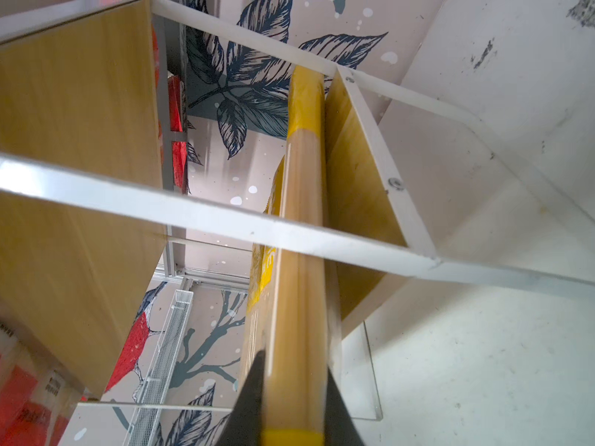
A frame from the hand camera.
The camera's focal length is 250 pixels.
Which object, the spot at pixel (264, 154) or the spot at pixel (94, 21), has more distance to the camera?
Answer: the spot at pixel (264, 154)
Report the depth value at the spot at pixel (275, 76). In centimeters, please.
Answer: ~46.2 cm
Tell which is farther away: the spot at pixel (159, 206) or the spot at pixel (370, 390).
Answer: the spot at pixel (370, 390)
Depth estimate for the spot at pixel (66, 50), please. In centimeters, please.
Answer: ~12.1 cm
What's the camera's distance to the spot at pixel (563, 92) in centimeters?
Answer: ~19.8 cm
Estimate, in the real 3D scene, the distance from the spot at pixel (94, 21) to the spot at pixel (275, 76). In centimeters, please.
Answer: ~36.4 cm
